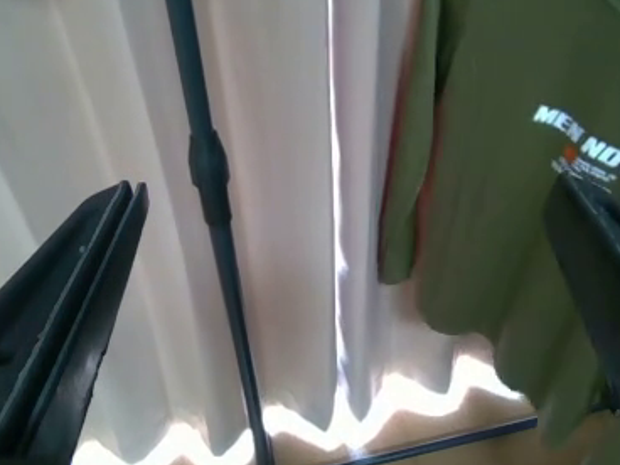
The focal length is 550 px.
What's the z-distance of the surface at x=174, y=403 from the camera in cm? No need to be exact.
106 cm
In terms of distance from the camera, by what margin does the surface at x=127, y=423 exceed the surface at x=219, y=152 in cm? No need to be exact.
54 cm
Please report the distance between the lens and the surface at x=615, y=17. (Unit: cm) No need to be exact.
46 cm
